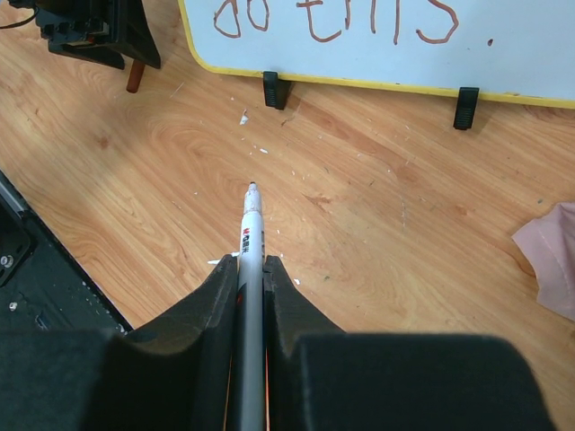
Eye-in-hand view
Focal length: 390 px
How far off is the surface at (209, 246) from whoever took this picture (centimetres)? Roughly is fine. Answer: about 36 cm
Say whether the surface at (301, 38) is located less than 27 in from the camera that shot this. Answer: yes
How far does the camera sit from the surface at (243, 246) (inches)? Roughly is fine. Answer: about 6 in
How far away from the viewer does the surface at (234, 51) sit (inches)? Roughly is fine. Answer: about 14 in
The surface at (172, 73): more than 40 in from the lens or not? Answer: no
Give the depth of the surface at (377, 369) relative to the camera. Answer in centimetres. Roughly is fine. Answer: about 3 cm
